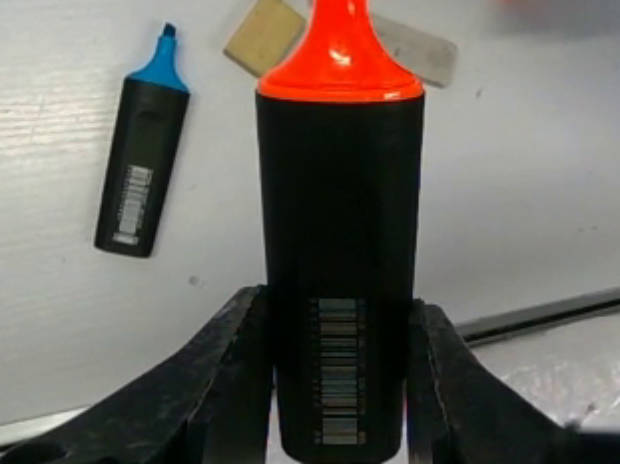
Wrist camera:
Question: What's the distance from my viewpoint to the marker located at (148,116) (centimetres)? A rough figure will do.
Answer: The marker located at (148,116) sits 33 centimetres from the camera.

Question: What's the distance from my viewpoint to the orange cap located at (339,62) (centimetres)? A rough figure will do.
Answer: The orange cap located at (339,62) sits 12 centimetres from the camera.

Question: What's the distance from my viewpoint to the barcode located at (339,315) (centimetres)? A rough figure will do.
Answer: The barcode located at (339,315) sits 14 centimetres from the camera.

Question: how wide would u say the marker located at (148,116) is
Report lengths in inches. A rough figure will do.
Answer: For the marker located at (148,116), the width is 1 inch.

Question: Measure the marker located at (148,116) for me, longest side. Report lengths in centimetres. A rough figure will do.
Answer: The length of the marker located at (148,116) is about 10 centimetres.

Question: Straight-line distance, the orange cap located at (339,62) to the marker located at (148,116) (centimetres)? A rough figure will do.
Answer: A straight line from the orange cap located at (339,62) to the marker located at (148,116) would be 22 centimetres long.

